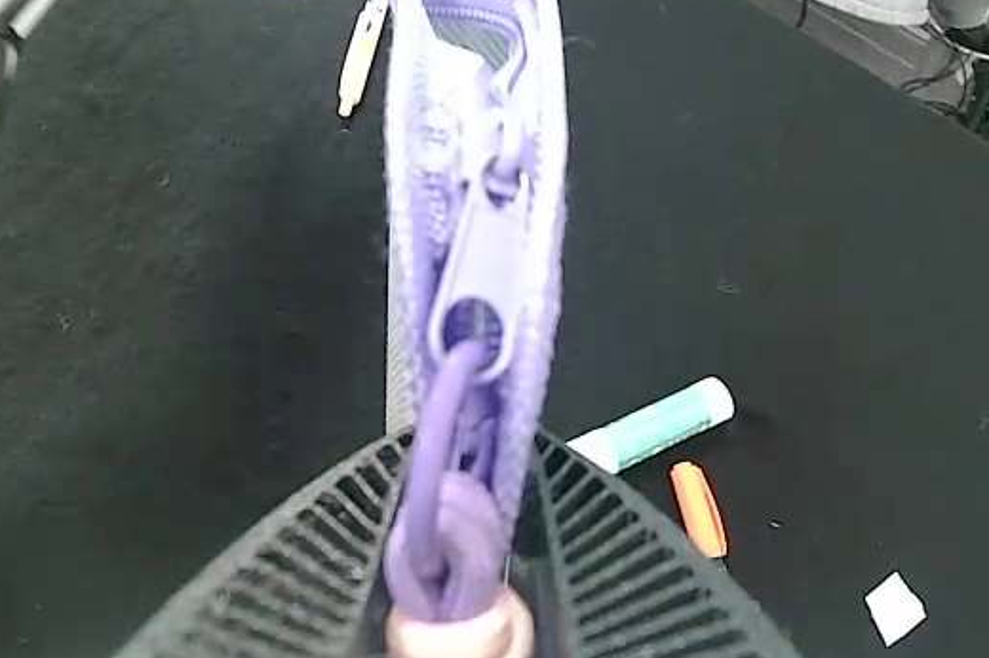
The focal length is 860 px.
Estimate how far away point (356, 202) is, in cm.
39.8
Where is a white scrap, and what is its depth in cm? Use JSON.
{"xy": [896, 609], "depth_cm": 36.2}
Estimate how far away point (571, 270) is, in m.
0.402
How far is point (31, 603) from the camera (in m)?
0.310
